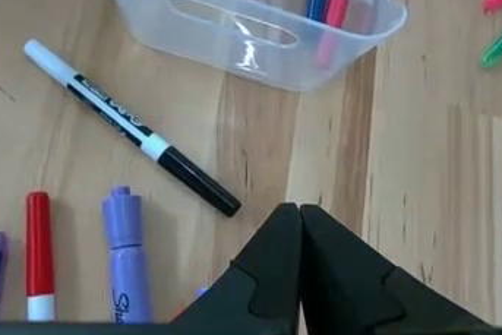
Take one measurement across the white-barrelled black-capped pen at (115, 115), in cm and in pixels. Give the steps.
Real size ≈ 13.6 cm
Edges: (25, 44), (236, 211)
Size in pixels = √((236 - 25)² + (211 - 44)²) = 269 px
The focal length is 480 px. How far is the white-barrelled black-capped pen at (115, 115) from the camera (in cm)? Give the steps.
Depth = focal length × real size / size in pixels = 480 × 13.6 / 269 = 24.3 cm
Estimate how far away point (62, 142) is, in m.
0.236
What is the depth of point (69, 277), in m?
0.220
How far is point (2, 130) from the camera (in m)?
0.233
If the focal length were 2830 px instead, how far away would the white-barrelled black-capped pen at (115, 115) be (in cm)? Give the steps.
Depth = focal length × real size / size in pixels = 2830 × 13.6 / 269 = 143.1 cm
